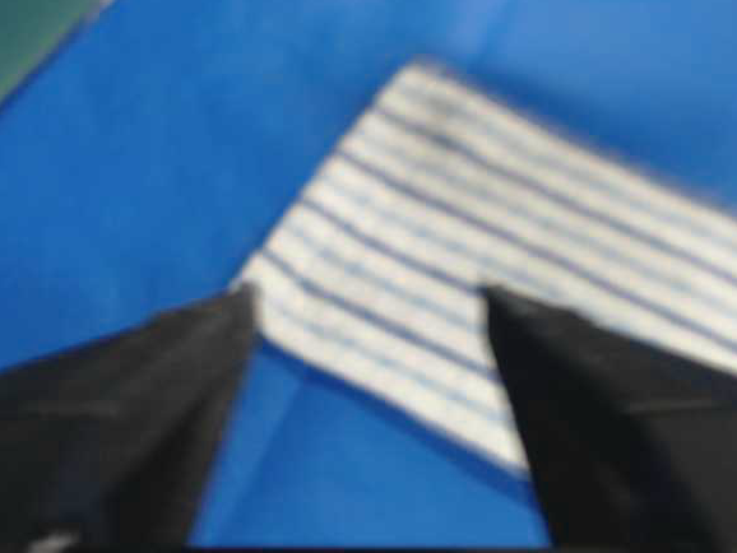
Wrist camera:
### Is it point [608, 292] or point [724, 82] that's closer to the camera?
point [608, 292]

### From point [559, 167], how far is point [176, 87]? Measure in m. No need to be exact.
0.17

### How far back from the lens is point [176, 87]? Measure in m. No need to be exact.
0.35

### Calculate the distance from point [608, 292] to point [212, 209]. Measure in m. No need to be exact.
0.16

